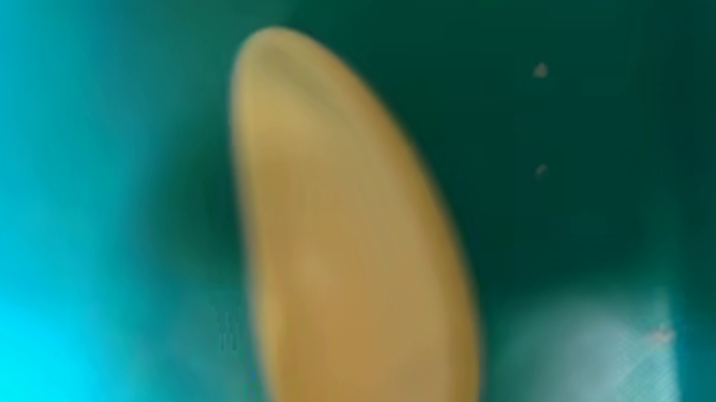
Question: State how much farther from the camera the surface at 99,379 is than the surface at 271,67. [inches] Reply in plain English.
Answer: Something like 0.8 inches.

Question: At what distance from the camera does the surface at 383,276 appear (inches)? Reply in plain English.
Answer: Around 3.2 inches.

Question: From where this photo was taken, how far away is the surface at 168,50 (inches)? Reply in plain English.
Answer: The camera is 3.1 inches from the surface at 168,50.

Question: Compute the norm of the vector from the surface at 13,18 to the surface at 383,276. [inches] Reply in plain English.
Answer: Approximately 2.1 inches.

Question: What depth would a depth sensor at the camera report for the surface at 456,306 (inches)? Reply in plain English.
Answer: Roughly 3.3 inches from the viewpoint.

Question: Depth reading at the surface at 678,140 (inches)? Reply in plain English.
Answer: It's 2.9 inches away.

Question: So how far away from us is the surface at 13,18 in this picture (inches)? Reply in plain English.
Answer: It's about 3.2 inches away.

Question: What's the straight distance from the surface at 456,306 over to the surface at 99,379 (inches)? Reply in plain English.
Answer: Around 2.1 inches.

